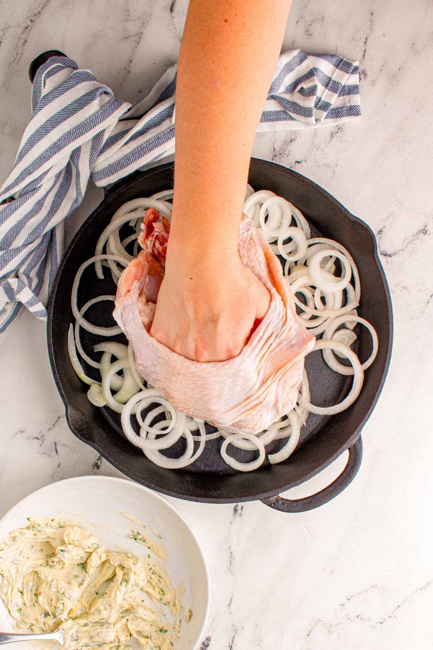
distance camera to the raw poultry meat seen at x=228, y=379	0.587 meters
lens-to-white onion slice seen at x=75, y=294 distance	0.673 meters
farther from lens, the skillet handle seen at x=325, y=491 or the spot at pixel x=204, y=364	the skillet handle seen at x=325, y=491
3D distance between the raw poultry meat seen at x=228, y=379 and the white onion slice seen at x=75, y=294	0.180 meters
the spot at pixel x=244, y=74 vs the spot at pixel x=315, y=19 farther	the spot at pixel x=315, y=19
